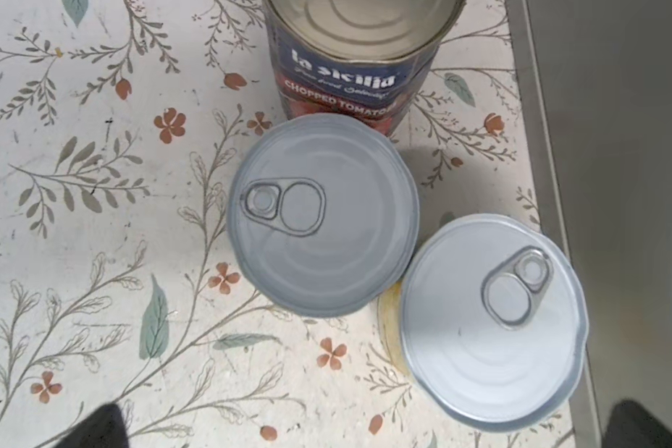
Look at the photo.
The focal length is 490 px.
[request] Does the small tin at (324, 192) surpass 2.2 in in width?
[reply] yes
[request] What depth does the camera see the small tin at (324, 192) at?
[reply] It's about 7.6 in away.
